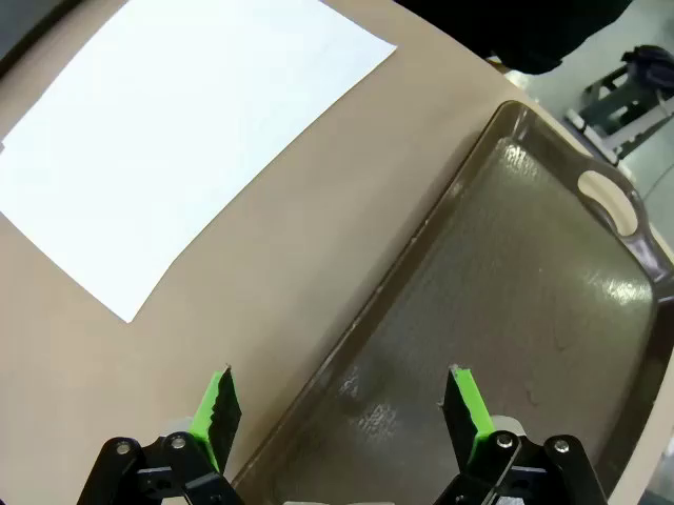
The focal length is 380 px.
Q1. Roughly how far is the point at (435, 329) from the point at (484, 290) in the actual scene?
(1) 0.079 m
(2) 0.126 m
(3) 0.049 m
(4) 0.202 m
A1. 3

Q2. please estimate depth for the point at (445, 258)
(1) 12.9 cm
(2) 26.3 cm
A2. 2

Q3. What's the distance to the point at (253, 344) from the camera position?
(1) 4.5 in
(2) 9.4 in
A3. 2

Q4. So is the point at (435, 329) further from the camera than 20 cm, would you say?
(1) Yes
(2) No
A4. 1

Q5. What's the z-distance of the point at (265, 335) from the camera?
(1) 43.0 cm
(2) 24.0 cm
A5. 2

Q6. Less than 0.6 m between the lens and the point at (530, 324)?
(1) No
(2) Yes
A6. 2

